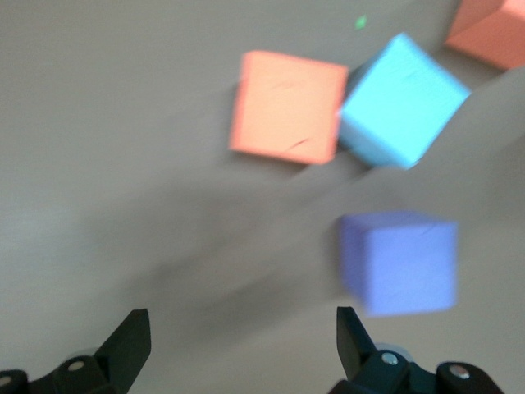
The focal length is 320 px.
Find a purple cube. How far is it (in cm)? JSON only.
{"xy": [398, 254], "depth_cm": 21.3}
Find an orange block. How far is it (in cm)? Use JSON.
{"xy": [289, 94], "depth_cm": 20.0}
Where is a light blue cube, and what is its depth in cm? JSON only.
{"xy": [404, 98], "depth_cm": 20.2}
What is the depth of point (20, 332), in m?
0.26
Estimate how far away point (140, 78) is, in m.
0.25
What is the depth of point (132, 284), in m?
0.26
